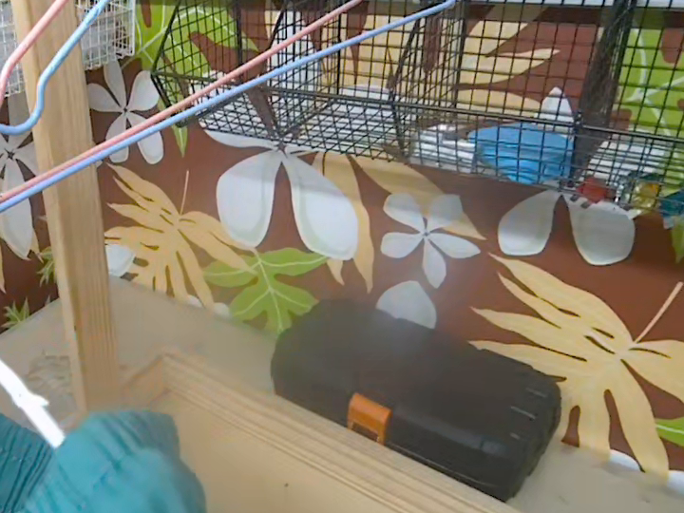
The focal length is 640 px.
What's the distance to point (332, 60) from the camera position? 660mm
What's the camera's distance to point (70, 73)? 435mm
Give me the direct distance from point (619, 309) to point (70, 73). 509mm
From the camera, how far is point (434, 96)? 646mm
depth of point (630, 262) 643mm
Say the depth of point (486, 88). 626mm
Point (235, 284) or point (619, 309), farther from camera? point (235, 284)
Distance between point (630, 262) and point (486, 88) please 183mm
